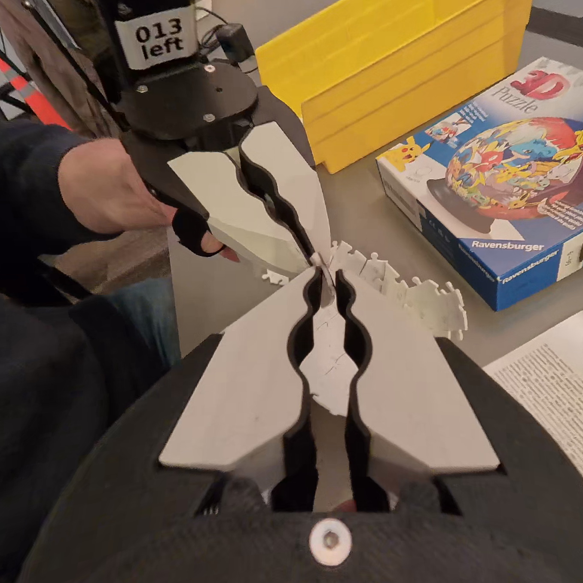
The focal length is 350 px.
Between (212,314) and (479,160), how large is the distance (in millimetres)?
303

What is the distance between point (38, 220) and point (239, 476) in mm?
379

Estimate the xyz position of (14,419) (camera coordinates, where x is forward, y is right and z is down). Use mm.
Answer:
(242, -174, 83)

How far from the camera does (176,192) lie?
0.575ft

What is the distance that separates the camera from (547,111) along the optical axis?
0.930 feet

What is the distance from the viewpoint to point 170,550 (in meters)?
0.049

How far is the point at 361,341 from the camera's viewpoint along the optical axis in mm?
97

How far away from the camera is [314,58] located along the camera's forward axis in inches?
20.63

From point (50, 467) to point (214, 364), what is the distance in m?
0.227

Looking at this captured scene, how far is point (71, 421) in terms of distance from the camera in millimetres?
270

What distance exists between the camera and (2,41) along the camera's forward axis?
10.181 feet

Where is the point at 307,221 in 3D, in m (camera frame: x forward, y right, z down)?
(0.167, 0.010, -0.033)

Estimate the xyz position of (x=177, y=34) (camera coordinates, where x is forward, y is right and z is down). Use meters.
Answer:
(0.195, -0.057, -0.133)

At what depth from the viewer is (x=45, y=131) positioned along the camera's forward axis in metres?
0.344

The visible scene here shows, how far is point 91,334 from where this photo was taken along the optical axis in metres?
0.389

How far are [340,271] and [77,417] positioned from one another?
250 mm
